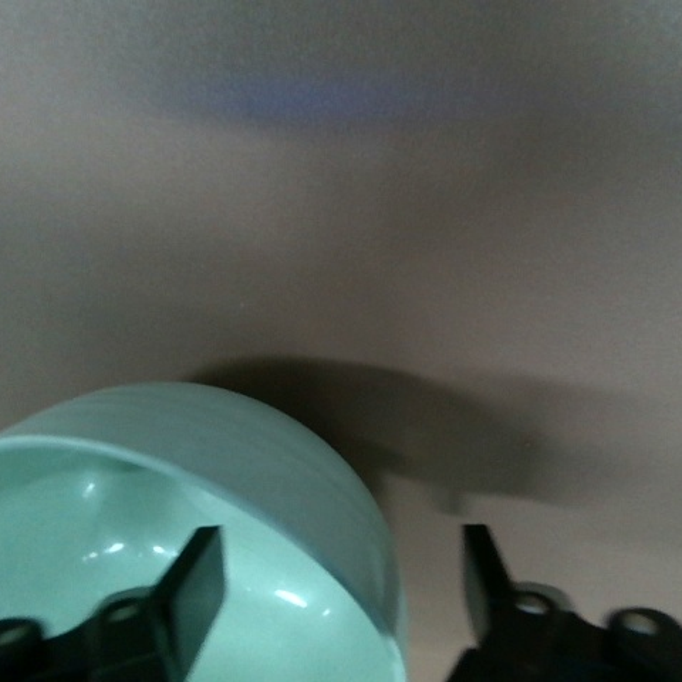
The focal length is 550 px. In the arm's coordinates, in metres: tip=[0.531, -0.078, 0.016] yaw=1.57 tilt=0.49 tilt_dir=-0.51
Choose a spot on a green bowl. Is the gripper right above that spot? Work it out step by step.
Green bowl: pixel (66, 512)
Spot straight below the gripper: (363, 490)
Error right in the image ~ -0.096 m
Error up in the image ~ -0.006 m
Image right, in the arm's axes = (cos(yaw), sin(yaw)) = (cos(1.57), sin(1.57)) = (0.001, 1.000)
Image up, in the arm's axes = (-sin(yaw), cos(yaw)) = (-1.000, 0.001)
Move = error right * image right + error up * image up = -0.096 * (0.001, 1.000) + (-0.006) * (-1.000, 0.001) = (0.006, -0.096) m
Target = tip + move = (0.531, -0.078) + (0.006, -0.096) = (0.537, -0.174) m
Length of the move = sqrt(0.006**2 + (-0.096)**2) = 0.096 m
Lined up (within 0.02 m)? 0.096 >= 0.02, so no
